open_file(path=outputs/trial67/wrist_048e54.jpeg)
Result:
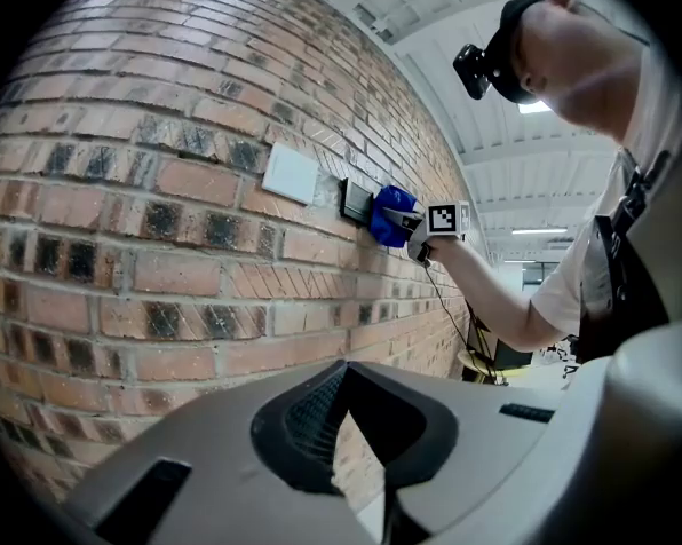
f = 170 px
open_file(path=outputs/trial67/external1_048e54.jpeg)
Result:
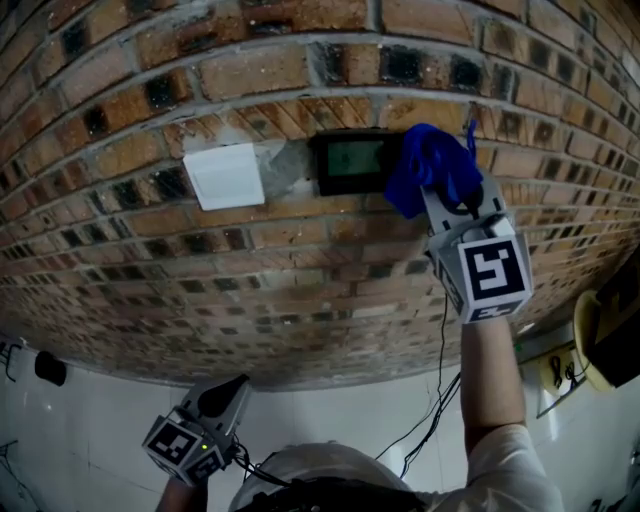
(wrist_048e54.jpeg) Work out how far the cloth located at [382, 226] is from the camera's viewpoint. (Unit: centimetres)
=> 41.2
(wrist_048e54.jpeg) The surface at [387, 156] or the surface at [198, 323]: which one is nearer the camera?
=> surface at [198, 323]
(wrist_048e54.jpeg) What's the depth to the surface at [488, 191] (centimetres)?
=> 226.0
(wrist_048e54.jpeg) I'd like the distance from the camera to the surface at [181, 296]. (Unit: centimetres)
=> 16.9
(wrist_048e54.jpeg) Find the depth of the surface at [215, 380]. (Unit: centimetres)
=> 19.0
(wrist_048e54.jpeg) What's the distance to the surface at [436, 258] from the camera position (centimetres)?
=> 38.2
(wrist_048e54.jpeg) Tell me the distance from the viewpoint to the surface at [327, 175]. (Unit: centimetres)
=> 32.0
